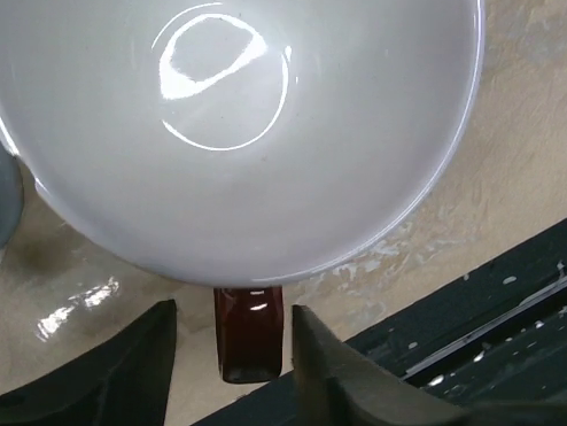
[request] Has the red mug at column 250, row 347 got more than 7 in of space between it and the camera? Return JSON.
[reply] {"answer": false}
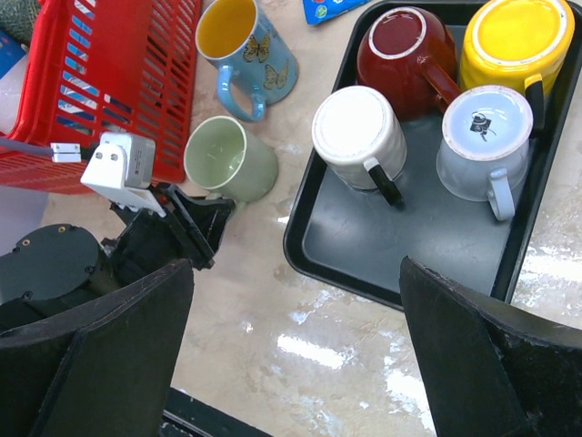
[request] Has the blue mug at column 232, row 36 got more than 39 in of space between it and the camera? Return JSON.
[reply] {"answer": false}
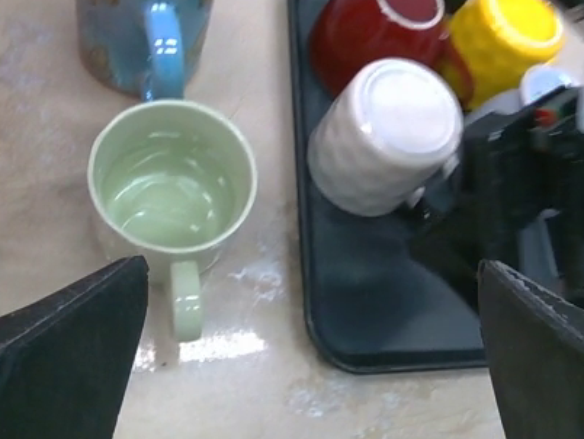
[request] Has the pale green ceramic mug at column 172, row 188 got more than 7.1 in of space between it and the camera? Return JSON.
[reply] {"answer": true}
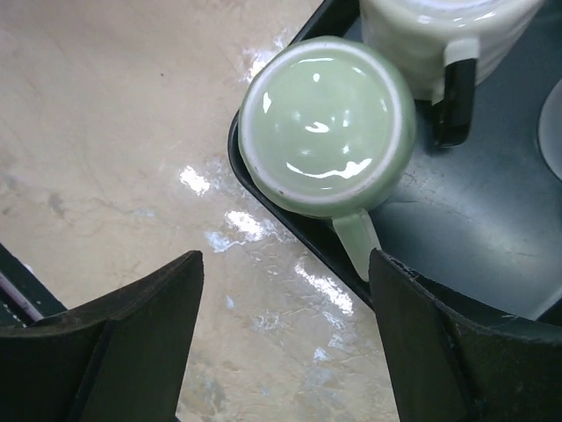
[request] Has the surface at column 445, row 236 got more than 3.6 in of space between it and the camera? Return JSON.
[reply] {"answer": true}
